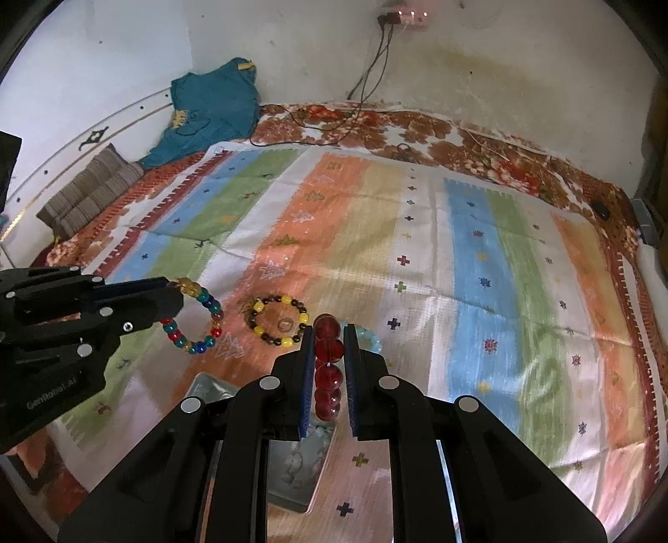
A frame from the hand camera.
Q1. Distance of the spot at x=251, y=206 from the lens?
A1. about 48.5 cm

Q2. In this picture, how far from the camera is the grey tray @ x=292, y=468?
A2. about 20.2 cm

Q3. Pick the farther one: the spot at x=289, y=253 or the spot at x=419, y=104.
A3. the spot at x=419, y=104

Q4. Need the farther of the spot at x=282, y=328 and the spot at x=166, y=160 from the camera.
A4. the spot at x=166, y=160

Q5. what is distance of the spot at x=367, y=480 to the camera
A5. about 18.8 cm

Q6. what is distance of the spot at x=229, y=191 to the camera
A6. about 53.2 cm

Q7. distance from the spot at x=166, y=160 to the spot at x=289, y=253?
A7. about 66.3 cm

